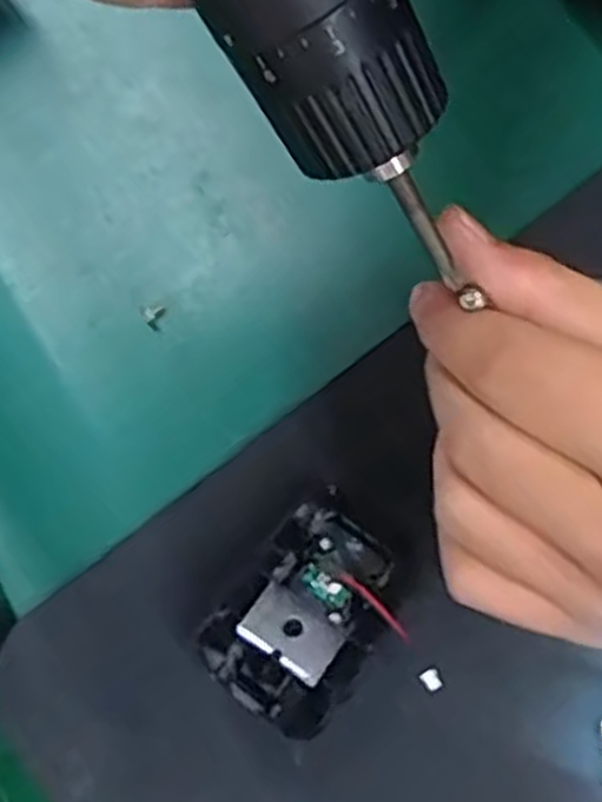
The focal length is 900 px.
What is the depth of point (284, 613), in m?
0.257
